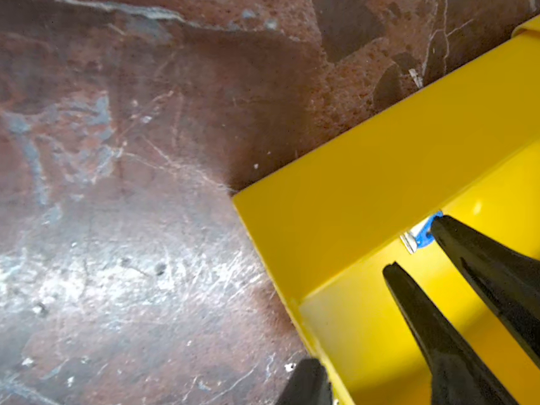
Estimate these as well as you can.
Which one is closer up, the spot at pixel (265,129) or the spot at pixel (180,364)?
spot at pixel (265,129)
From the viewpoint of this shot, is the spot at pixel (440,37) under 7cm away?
Nope
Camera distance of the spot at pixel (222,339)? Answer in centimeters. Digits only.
19.0
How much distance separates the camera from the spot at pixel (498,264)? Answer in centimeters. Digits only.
12.8
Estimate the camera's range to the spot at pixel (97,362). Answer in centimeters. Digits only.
17.2
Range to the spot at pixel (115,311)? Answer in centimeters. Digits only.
16.6
